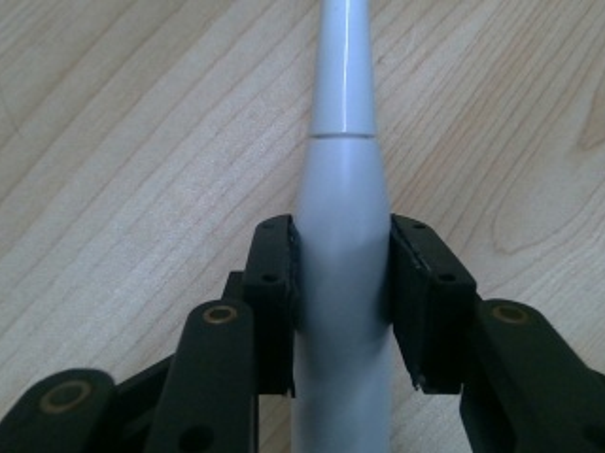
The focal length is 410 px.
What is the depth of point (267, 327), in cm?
7.6
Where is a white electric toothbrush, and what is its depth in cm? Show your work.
Pixel: (341, 234)
Opposite edges: (295, 226), (390, 226)
Apparent span = 390 - 295 = 95 px
Real span ≈ 2.2 cm
Depth = focal length · real span / apparent span = 410 · 2.2 / 95 = 9.5 cm
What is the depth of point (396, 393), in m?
0.13
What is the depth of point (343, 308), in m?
0.09
